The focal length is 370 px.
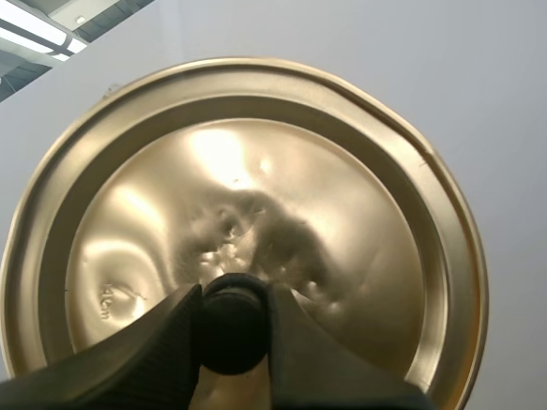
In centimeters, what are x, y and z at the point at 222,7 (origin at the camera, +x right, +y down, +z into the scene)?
(-4.7, -18.3, 33.7)

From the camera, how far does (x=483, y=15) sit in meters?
0.322

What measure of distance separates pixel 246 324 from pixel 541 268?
33.6 cm

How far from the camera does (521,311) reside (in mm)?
331

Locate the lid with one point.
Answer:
(249,171)

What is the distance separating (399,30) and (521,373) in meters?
0.334

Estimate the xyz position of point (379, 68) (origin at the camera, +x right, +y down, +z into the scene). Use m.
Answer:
(0.093, -0.120, 0.322)

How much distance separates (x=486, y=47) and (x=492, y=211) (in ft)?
0.480

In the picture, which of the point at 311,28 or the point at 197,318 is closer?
the point at 197,318

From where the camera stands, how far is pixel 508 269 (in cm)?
33.0

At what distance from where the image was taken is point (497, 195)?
0.332m

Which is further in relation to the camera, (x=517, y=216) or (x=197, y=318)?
(x=517, y=216)

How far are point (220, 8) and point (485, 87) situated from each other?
9.86 inches

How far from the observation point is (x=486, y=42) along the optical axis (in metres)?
0.321

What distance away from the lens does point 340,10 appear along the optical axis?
32.9 centimetres

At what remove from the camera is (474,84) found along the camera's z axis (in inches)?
12.65

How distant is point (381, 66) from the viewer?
1.056 feet
